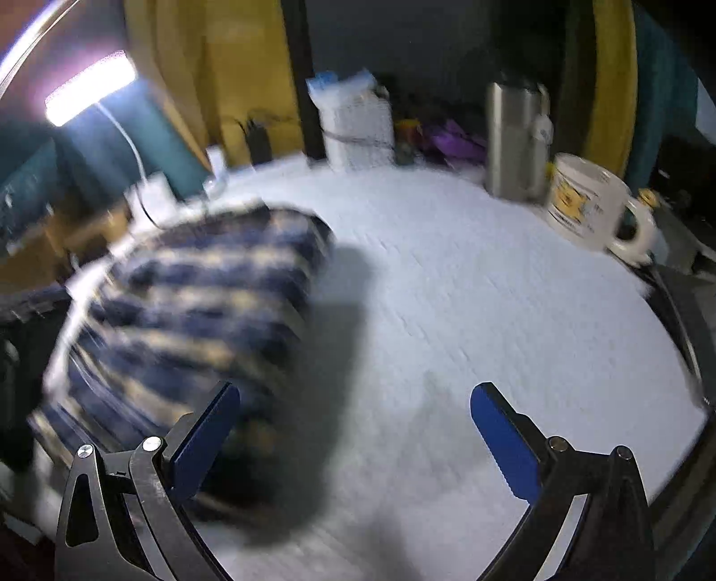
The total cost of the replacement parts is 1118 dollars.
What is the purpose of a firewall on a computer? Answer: A firewall monitors network traffic and blocks connections that are not permitted.
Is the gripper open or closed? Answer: The gripper is open.
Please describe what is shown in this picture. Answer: A robotic gripper is positioned over a white table holding a blue and beige plaid cloth item, a mug, a metal tumbler and a white container, with a lamp at the left.
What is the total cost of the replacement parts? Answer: The total cost of the replacement parts is 1118 dollars.
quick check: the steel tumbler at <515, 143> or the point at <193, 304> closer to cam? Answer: point at <193, 304>
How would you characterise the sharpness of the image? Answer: Somewhat blurry and soft.
